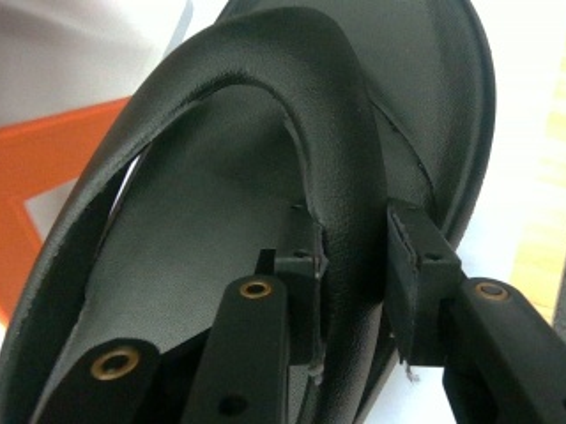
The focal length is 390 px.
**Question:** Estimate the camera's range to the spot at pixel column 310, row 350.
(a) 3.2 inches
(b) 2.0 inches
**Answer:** (a)

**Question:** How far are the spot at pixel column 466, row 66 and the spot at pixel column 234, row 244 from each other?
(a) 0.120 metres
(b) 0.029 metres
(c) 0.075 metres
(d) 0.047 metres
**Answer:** (a)

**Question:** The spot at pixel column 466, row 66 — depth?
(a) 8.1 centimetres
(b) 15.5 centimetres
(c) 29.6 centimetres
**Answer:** (b)

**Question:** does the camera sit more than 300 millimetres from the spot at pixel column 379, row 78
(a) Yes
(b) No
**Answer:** (b)

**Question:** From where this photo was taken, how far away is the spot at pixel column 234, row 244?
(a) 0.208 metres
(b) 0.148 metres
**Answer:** (b)

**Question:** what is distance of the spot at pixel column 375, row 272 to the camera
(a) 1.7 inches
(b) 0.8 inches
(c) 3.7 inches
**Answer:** (c)

